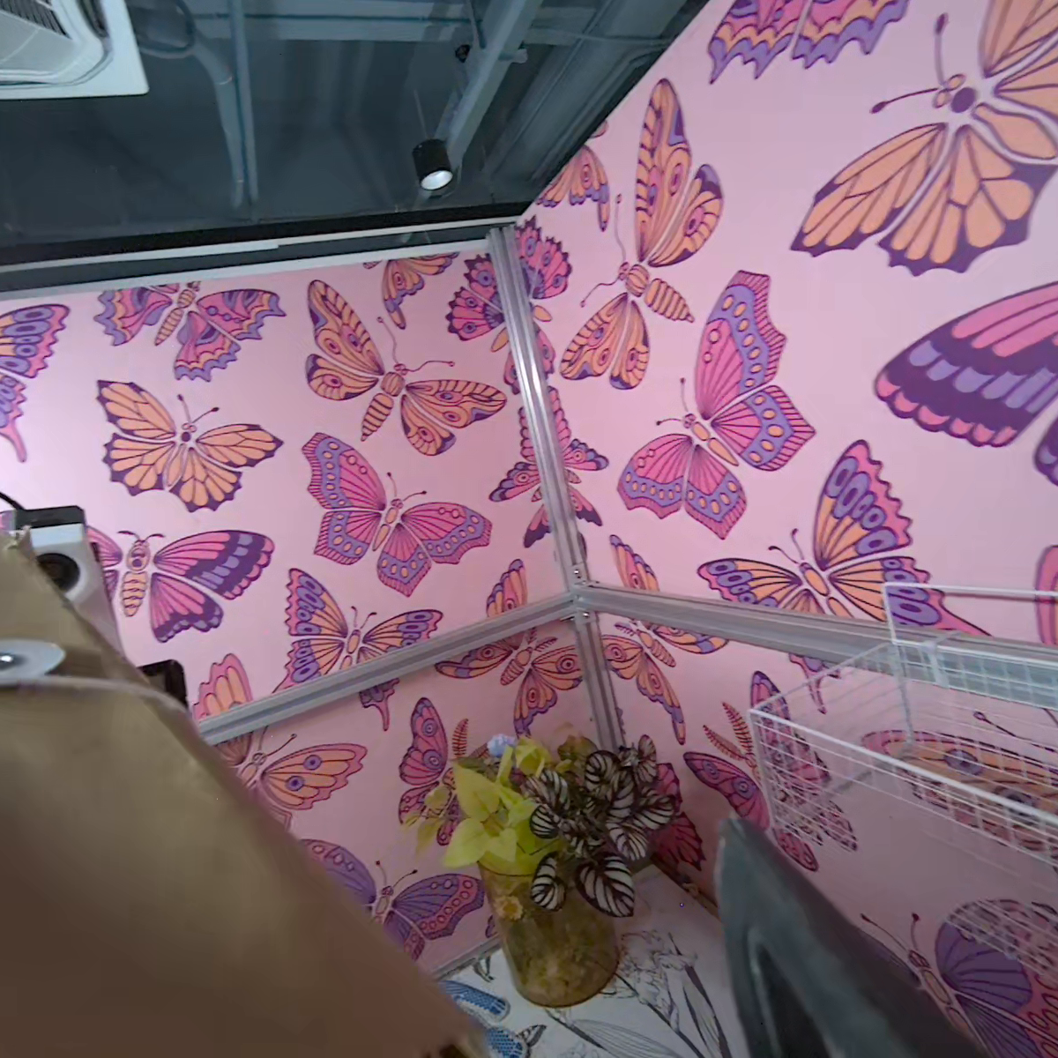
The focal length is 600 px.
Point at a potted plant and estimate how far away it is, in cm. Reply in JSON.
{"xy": [551, 817], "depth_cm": 63.2}
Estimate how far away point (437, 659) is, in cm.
86.0
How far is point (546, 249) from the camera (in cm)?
84.4
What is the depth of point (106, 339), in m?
0.758
